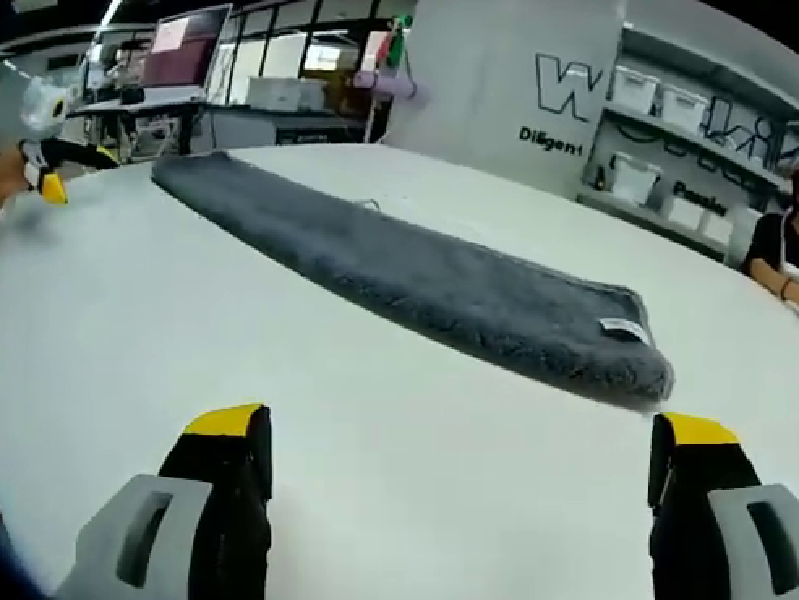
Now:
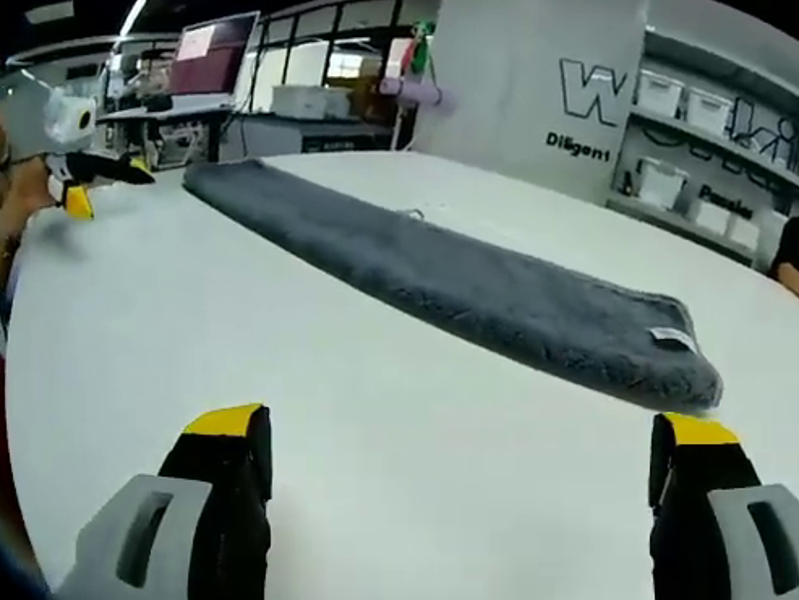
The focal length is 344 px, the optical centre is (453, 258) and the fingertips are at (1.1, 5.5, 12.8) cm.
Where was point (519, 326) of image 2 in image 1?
[457, 314]
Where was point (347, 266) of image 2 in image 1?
[293, 255]
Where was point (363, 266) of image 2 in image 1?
[308, 255]
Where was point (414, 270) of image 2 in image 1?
[358, 258]
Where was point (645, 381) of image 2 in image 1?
[587, 371]
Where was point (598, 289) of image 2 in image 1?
[549, 279]
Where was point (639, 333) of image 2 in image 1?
[587, 323]
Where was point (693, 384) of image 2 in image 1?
[639, 374]
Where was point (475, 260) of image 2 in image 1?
[422, 249]
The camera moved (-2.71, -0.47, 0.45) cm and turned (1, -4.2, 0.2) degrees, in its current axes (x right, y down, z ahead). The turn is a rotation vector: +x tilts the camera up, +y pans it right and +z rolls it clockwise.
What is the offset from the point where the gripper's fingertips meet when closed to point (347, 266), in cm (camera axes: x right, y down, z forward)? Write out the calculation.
Same point in image 1: (293, 255)
Lens distortion: too large to triangulate
Depth by eye: about 29.0 cm
Right of the camera: about -9.3 cm
Down from the camera: about 0.7 cm
From the fingertips = (right, down, depth) - fingertips = (-9.3, 0.7, 29.0) - (1.1, 5.5, 12.8) = (-10.4, -4.8, 16.2) cm
Is that point where the fingertips would close? no
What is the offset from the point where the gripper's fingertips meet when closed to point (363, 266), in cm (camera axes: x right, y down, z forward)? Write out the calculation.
Same point in image 1: (308, 255)
Lens distortion: too large to triangulate
Depth by eye: about 29.0 cm
Right of the camera: about -7.8 cm
Down from the camera: about 0.7 cm
From the fingertips = (right, down, depth) - fingertips = (-7.8, 0.7, 29.0) - (1.1, 5.5, 12.8) = (-8.9, -4.8, 16.2) cm
Is that point where the fingertips would close? no
